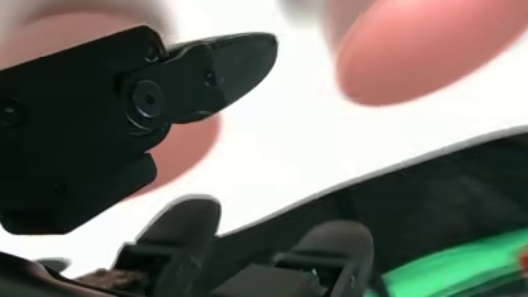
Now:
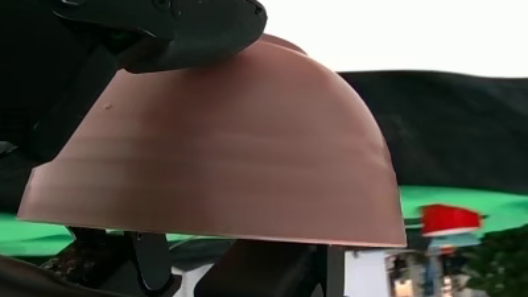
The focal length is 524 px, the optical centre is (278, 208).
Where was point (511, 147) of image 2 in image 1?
out of view
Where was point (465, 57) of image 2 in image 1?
[520, 111]
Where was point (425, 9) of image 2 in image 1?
[478, 87]
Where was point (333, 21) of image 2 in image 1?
[404, 120]
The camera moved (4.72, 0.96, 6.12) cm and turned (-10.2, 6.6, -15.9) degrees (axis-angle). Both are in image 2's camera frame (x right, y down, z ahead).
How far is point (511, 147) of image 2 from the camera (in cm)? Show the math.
Match in image 1: out of view, so can't triangulate
Depth by eye ~ 79.8 cm
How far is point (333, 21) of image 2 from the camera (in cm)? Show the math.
Match in image 1: (404, 120)
Lens distortion: small
Without the rotation = (404, 120) rotated by (10.2, -6.6, 15.9) degrees = (378, 56)
Parallax in x = 378 - 333 = 45 px
Pixels from centre = 378 - 278 = 100 px
Depth = (focal length * move right - pixels from centre * move ahead) / parallax = (524 * 4.72 - 100 * 6.12) / 45 = (2473.28 - 612) / 45 = 1861.28 / 45 = 41.4 cm
